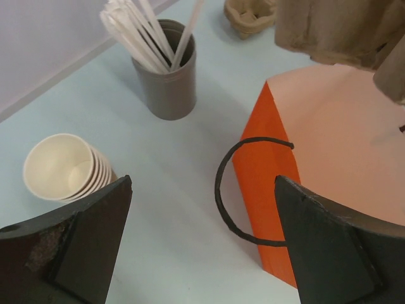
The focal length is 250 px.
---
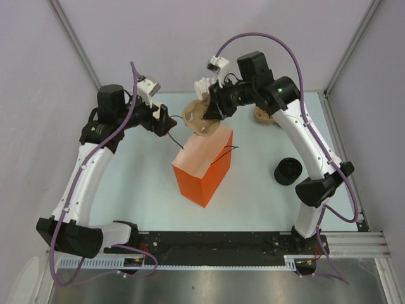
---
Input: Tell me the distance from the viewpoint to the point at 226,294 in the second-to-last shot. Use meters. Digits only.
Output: 0.411
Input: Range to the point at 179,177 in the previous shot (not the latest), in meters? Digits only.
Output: 0.470
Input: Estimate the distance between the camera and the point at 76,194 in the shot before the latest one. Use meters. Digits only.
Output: 0.317
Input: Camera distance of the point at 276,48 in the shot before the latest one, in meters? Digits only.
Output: 0.575
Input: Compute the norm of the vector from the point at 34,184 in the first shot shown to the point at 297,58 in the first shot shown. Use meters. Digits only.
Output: 0.564
